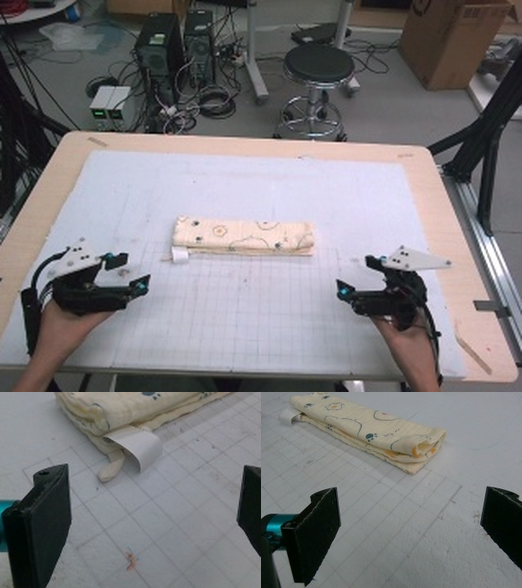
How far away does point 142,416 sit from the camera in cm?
20.3

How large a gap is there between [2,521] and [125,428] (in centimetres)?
14.7

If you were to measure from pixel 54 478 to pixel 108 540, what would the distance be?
81mm

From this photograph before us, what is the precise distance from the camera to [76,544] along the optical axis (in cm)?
15.9

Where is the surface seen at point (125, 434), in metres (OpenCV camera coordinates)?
(-0.004, -0.041, 0.195)

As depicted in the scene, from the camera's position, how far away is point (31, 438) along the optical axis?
8.10 inches

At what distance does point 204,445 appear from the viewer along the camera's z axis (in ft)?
0.725

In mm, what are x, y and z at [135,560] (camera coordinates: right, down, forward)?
(3, 40, 158)

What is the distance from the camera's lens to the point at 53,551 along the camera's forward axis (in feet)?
0.277

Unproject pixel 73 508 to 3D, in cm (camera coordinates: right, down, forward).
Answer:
(-3.7, 1.2, 17.3)

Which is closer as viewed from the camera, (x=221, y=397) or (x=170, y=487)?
(x=170, y=487)

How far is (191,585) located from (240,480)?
0.093 m

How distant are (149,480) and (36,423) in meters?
0.106

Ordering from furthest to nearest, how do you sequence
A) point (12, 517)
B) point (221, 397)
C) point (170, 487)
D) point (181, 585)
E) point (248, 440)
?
point (221, 397)
point (248, 440)
point (170, 487)
point (181, 585)
point (12, 517)

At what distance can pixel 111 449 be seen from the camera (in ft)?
0.651

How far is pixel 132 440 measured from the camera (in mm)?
192

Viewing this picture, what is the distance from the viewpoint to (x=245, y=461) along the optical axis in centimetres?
21.5

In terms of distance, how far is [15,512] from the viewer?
70 mm

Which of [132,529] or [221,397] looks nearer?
[132,529]

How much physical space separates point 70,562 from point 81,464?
2.90 inches

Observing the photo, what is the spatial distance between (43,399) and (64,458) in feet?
0.250

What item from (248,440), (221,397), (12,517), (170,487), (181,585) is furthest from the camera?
(221,397)

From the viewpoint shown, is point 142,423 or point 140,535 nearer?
point 140,535
